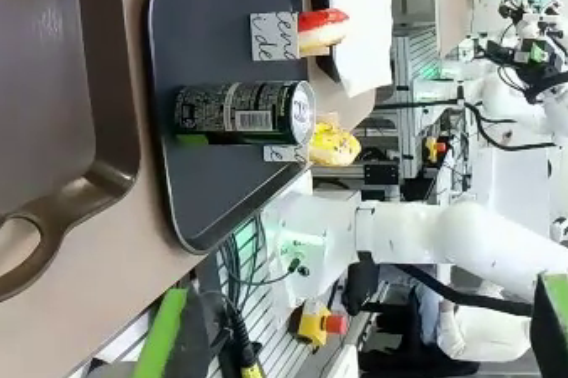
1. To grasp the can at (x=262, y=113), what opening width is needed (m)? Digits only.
0.050
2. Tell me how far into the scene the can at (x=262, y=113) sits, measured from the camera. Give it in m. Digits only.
0.471
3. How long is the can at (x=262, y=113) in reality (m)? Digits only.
0.116
